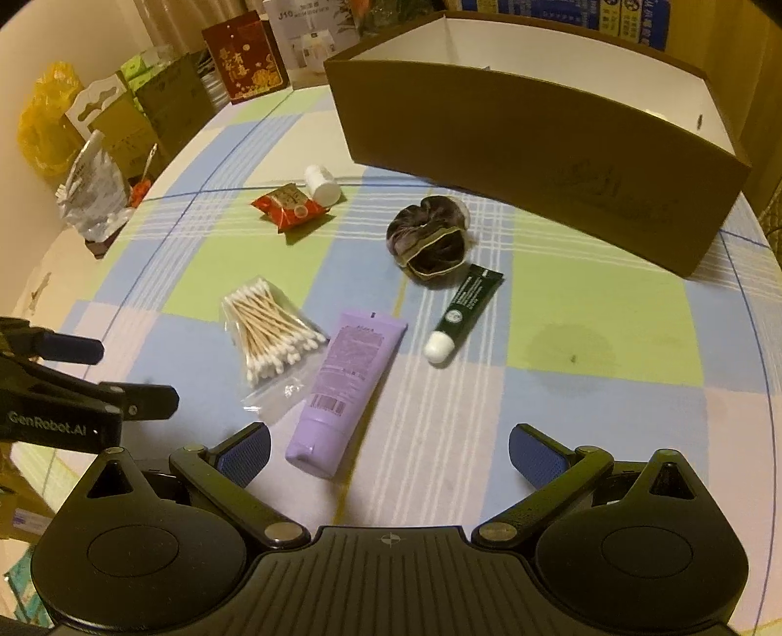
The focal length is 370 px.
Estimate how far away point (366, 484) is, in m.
0.190
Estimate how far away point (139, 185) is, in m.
0.873
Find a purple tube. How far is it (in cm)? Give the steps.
Position in the image: (359, 352)
Endpoints: (316, 377), (367, 402)
Size in the image = √((367 - 316)² + (402 - 377)²) = 57 px
Actual size ≈ 3.2 cm
Distance = focal length × actual size / size in the image = 370 × 3.2 / 57 = 20.8 cm
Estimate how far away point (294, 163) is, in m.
0.369
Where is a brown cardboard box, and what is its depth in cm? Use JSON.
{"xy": [590, 131], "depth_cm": 18.3}
